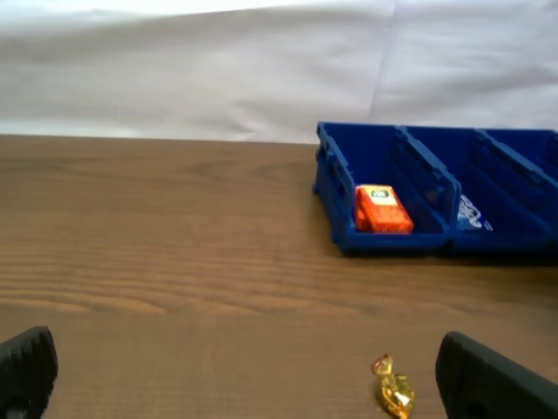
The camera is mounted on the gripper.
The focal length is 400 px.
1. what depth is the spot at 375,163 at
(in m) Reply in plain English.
The spot at 375,163 is at a depth of 0.503 metres.
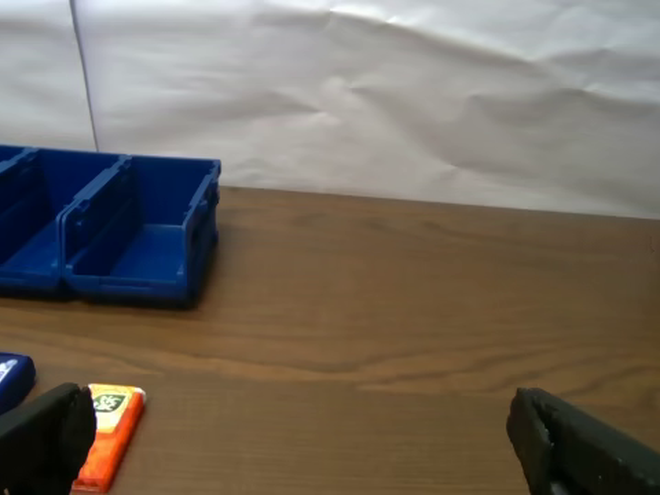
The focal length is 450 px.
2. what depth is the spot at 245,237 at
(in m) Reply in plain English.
The spot at 245,237 is at a depth of 0.498 metres.
